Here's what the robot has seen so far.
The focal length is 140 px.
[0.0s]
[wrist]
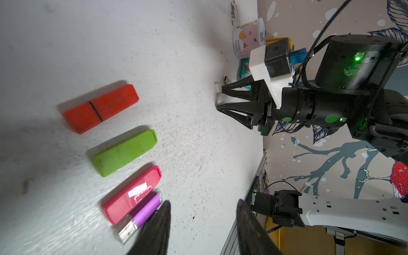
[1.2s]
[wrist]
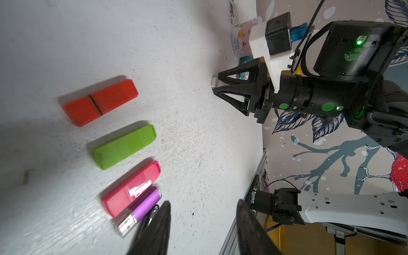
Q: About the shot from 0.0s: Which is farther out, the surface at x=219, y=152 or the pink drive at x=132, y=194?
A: the surface at x=219, y=152
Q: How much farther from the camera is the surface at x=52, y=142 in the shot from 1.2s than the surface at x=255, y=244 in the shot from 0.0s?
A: 1.3 in
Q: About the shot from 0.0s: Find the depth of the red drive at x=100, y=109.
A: about 4.3 in
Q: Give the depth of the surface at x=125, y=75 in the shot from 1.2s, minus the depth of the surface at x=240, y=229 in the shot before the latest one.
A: 2.0 in
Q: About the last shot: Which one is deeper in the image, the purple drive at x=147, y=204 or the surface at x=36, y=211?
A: the purple drive at x=147, y=204
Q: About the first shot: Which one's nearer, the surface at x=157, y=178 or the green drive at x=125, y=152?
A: the green drive at x=125, y=152
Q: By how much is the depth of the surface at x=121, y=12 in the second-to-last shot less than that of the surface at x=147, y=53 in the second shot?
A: 1.0 in
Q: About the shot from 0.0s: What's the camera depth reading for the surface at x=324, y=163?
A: about 24.2 in
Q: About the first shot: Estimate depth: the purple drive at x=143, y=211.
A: about 5.6 in
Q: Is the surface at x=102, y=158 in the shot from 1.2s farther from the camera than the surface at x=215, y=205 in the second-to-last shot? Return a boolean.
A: false
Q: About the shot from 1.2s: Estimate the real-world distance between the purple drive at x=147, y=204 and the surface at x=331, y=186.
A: about 31.7 in
